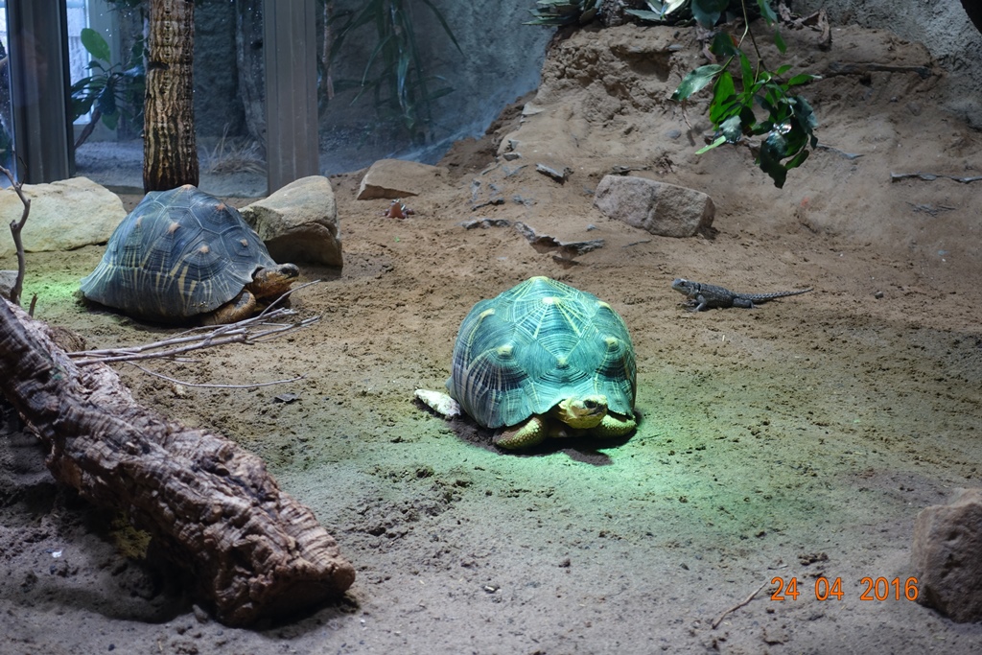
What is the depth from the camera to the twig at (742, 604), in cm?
166.5
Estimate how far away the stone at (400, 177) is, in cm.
397.0
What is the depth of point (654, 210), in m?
3.514
